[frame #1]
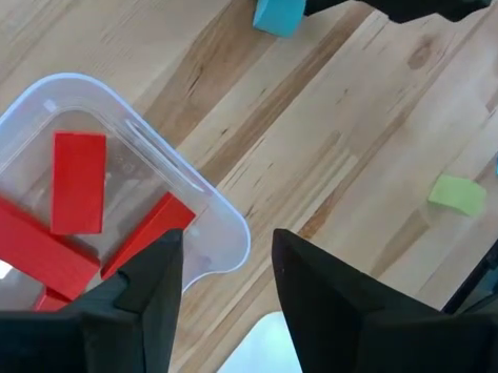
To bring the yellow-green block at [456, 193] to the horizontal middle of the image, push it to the left.
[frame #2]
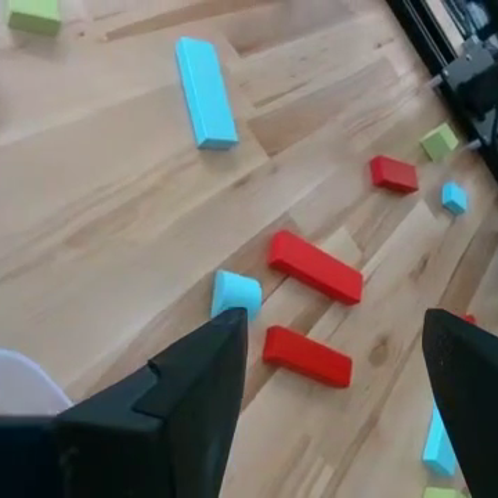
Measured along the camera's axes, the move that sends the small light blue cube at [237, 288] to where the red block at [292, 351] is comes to 38 mm right, 47 mm down and 14 mm forward.
